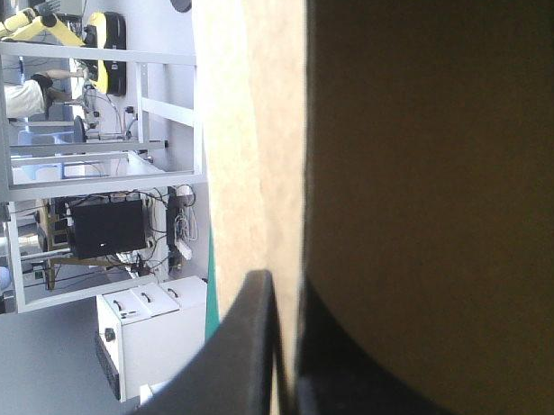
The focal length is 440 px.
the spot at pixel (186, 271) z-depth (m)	2.9
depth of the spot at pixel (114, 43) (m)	3.4
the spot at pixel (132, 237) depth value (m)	2.9
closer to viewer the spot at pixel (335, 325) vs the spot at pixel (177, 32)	spot at pixel (335, 325)
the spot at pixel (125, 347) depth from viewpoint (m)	2.1
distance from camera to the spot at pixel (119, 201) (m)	2.8
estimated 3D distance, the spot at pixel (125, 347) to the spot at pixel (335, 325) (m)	2.3
